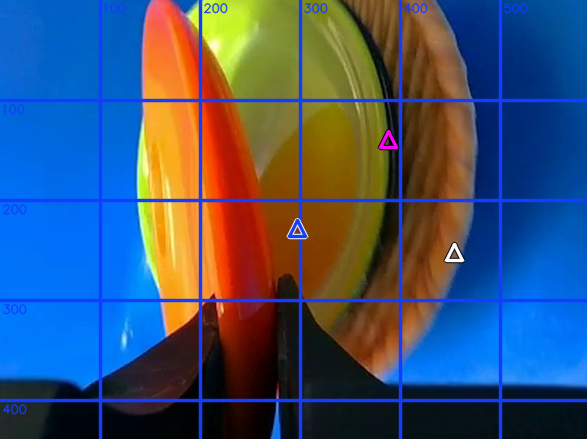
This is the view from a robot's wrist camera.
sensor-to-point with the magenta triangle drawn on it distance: 17.3 cm
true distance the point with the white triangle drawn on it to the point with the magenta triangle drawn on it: 4.0 cm
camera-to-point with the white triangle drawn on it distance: 16.5 cm
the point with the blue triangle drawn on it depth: 19.2 cm
